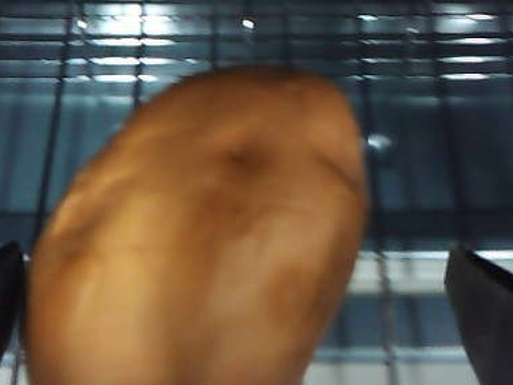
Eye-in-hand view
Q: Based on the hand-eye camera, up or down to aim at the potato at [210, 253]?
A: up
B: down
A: A
